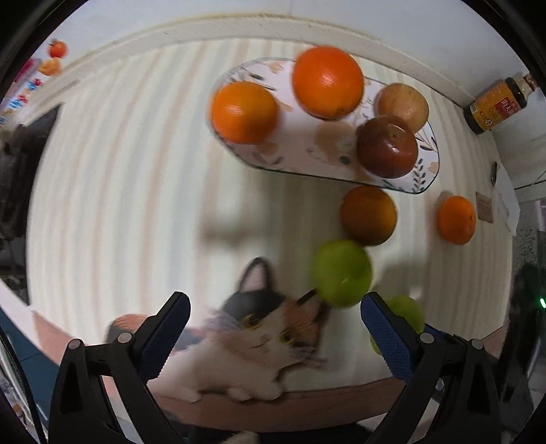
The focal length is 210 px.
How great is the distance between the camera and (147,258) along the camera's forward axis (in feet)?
0.62

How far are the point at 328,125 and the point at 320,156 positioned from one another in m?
0.04

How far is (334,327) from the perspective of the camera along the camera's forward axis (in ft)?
0.64

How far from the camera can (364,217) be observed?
16.1 cm

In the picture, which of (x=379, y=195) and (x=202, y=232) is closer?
(x=379, y=195)

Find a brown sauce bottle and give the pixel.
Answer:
[500,103]

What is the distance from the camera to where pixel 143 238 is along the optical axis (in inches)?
7.44

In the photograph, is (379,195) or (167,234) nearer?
(379,195)

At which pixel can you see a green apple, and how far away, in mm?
[343, 278], 154 mm

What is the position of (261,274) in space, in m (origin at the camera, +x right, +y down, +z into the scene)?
(-0.012, 0.040, 0.195)

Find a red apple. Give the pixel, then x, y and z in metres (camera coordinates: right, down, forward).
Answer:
[387,147], at (0.101, -0.076, 0.157)

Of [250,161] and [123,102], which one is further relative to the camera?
[123,102]

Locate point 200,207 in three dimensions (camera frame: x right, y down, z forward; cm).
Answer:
(-7.3, -2.4, 19.6)

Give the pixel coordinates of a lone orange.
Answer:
(457,219)

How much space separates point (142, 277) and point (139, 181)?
104mm

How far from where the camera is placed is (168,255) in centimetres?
19.0

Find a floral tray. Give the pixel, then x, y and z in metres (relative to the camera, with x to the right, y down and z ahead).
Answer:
[300,160], at (0.026, -0.070, 0.194)

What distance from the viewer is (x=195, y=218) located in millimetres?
195

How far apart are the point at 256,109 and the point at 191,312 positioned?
0.638 feet

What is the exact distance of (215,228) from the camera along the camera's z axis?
196 millimetres

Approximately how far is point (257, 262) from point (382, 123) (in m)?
0.18

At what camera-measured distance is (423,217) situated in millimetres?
215

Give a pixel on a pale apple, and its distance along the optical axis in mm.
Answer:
(403, 104), 163 mm
